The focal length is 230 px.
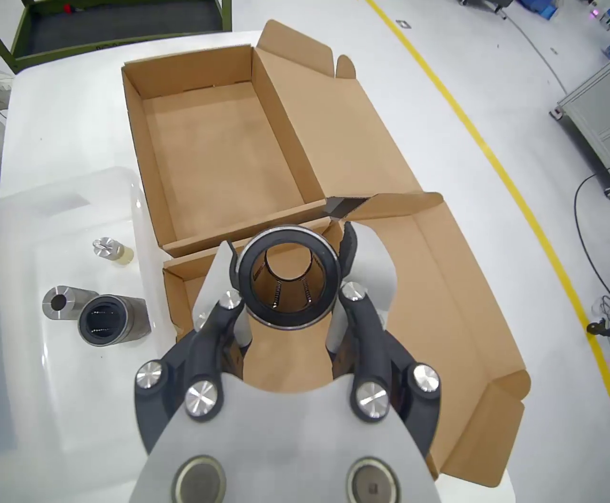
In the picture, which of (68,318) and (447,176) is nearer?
(68,318)

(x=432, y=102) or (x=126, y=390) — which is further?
(x=432, y=102)

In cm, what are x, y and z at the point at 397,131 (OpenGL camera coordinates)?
(58.6, 65.9, -132.9)

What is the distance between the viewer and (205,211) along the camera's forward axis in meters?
0.344

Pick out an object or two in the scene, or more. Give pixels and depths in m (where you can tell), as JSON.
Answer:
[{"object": "clear tray", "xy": [67, 362]}, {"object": "metal bearing sleeve", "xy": [288, 281]}, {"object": "table", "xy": [62, 119], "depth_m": 0.358}]

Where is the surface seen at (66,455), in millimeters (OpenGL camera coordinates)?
(-272, -251, -229)

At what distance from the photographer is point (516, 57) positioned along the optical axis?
85.45 inches

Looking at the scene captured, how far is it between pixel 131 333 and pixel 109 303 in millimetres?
42

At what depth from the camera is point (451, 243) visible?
0.402 metres

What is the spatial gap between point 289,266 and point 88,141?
38.6 centimetres

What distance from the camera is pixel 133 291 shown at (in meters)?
0.298

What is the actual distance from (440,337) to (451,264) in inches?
5.45

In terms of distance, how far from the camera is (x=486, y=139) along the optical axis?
150.6 cm

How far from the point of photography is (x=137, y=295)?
0.298 m

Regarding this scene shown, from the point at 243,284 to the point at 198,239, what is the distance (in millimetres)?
189

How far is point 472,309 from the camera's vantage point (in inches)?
14.79

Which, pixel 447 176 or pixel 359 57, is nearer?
pixel 447 176

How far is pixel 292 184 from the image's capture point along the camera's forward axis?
14.90 inches
